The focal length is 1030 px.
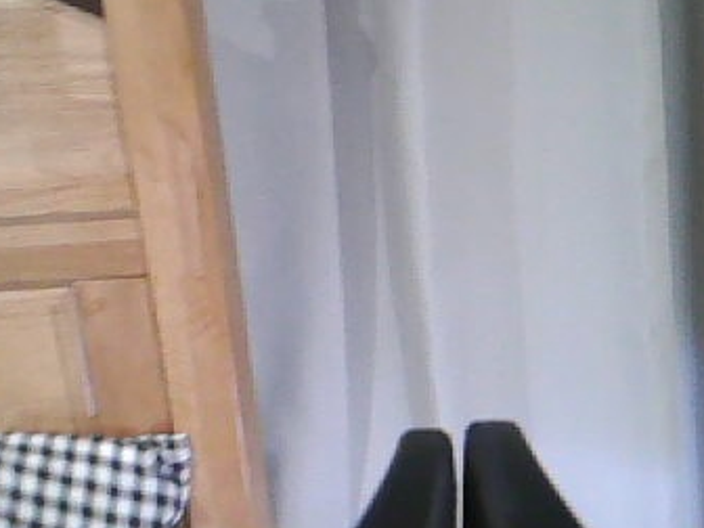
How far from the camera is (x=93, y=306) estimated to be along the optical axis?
2.961 ft

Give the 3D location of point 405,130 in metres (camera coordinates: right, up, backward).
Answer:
(0.046, 0.114, -0.884)

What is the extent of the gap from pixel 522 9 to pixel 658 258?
0.258 meters

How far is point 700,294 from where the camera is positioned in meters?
1.044

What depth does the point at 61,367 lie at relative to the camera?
92.6cm

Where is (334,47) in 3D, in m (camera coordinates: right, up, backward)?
(-0.016, 0.198, -0.951)

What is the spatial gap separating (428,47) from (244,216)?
0.249m

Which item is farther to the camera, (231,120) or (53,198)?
(231,120)

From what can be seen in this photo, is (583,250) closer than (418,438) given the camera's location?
No

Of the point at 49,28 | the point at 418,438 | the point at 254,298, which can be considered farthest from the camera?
the point at 254,298

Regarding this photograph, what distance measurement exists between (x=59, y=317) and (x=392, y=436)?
1.066 feet

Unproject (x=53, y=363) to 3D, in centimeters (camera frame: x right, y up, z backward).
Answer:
(-25.3, -8.5, -92.5)

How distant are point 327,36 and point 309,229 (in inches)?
7.18

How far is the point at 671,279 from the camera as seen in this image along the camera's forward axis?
0.937 m

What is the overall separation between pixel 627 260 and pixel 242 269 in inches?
14.35

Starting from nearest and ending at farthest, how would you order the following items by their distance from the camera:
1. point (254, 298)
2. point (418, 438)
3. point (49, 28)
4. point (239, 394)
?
point (418, 438) → point (49, 28) → point (239, 394) → point (254, 298)

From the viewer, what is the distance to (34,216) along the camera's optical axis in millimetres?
882

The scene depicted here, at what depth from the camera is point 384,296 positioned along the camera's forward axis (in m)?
0.982

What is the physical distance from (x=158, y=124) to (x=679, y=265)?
0.520 meters

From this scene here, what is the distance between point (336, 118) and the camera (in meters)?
0.973

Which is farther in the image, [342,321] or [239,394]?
[342,321]

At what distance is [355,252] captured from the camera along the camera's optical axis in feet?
3.274

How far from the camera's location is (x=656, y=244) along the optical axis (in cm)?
93.1
